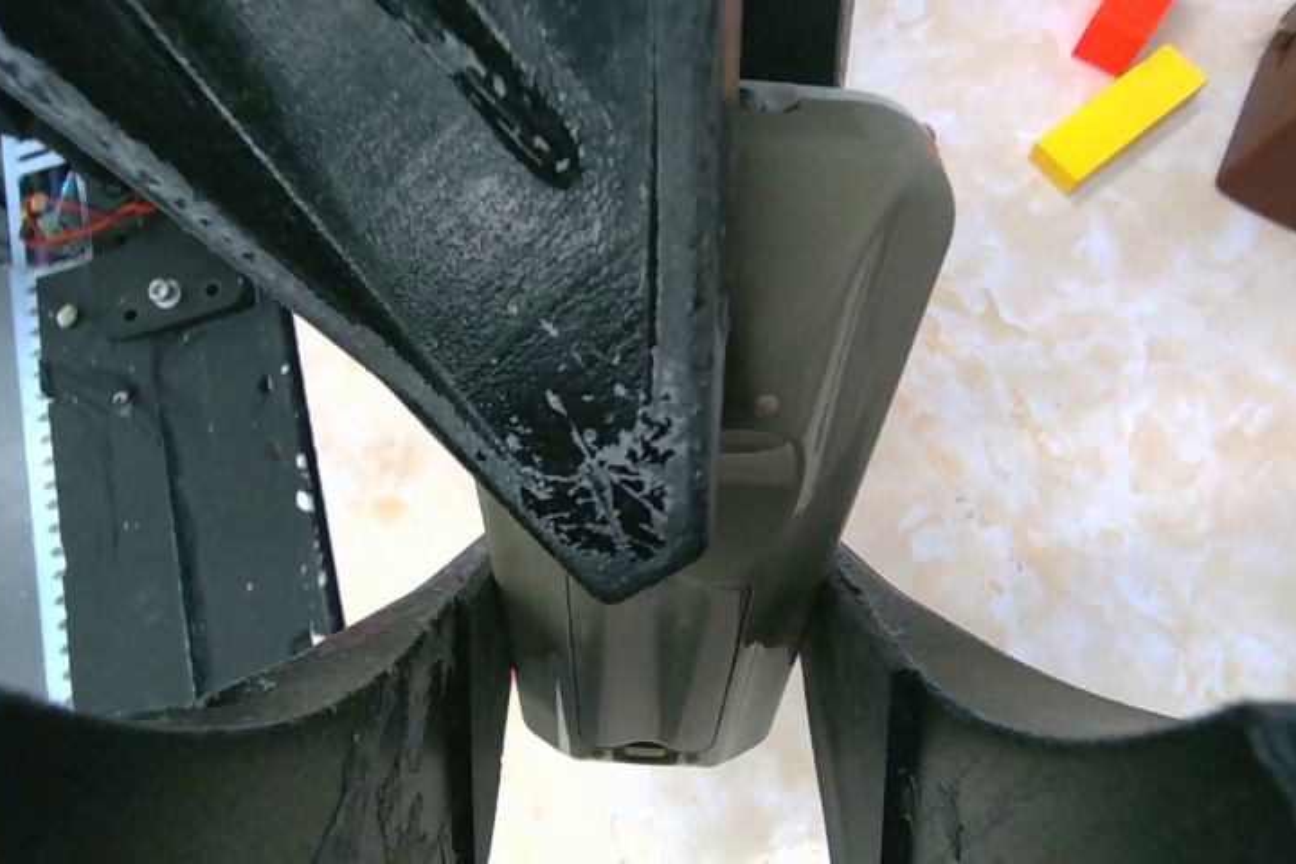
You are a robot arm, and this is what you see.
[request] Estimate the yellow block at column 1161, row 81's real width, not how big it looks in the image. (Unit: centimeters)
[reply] roughly 2.6 cm
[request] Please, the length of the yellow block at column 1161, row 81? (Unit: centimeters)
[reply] roughly 7.8 cm
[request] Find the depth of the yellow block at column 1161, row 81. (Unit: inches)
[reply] roughly 13.2 in
